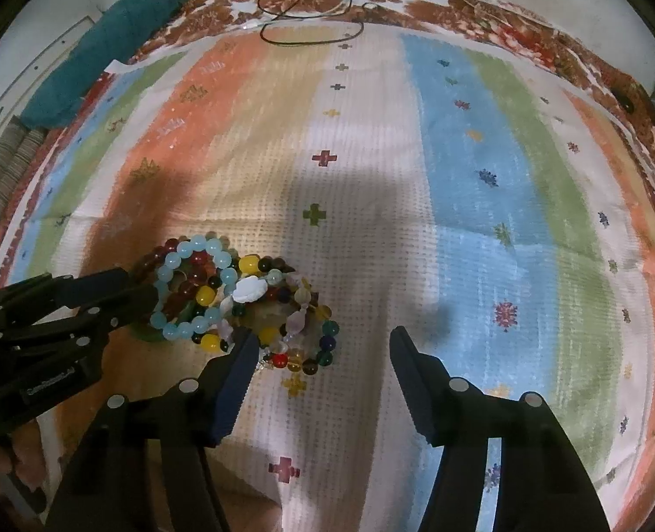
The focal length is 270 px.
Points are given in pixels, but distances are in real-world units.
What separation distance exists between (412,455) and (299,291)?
4.82 inches

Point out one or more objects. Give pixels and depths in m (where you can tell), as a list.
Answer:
- teal cloth (107,49)
- striped cloth (482,202): 0.181 m

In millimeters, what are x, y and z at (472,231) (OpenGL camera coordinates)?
(103, 25, -171)

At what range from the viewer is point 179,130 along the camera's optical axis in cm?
23.5

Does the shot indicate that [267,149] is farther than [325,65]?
No

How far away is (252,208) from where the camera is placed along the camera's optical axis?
191 mm

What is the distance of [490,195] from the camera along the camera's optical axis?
0.602 ft

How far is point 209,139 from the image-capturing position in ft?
0.738

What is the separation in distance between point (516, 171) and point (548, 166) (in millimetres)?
63

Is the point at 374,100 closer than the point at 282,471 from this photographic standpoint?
No

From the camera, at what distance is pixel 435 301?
0.511 ft

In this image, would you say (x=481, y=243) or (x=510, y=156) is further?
(x=510, y=156)

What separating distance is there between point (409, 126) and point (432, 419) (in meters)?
0.234

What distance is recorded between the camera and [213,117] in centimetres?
23.8

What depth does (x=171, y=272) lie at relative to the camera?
0.521 ft

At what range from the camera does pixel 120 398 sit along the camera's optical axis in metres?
0.059

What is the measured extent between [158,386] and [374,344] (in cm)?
15.1

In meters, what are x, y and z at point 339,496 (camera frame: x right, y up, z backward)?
(0.007, -0.139, -0.117)
